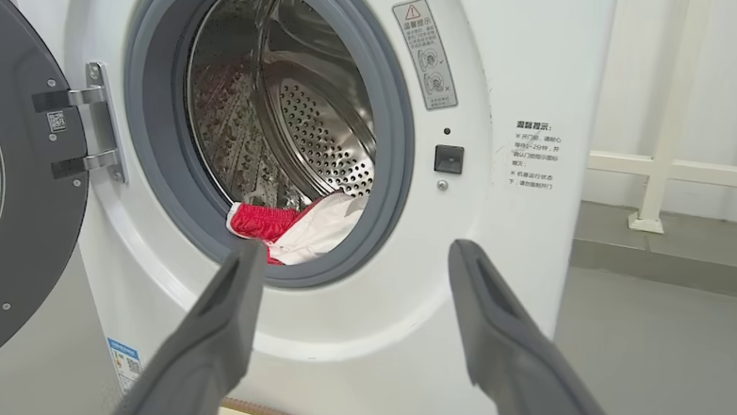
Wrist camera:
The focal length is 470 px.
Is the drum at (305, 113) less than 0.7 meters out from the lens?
nope
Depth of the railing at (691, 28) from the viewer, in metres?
1.048
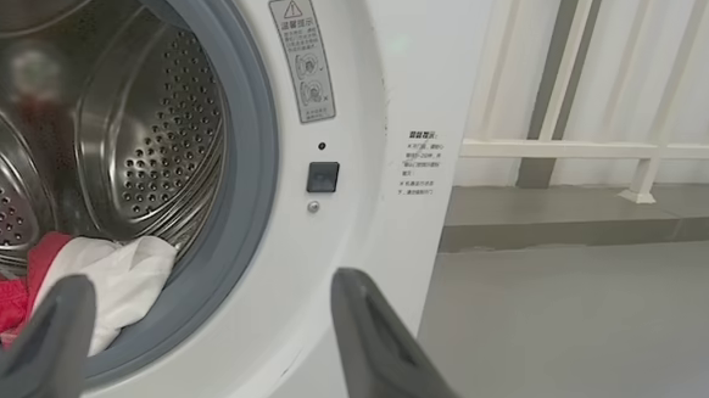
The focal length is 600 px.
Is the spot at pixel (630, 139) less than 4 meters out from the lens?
yep
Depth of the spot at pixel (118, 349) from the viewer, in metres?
0.406
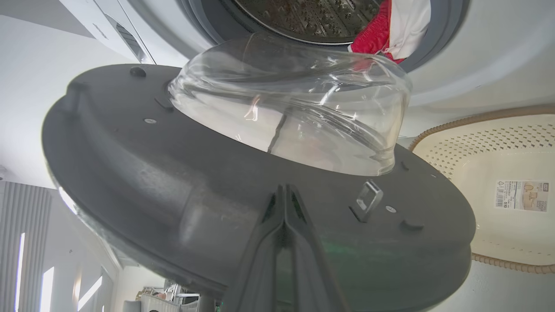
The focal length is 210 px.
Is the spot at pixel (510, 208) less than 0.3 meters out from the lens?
nope
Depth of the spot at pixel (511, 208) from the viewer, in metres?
0.384
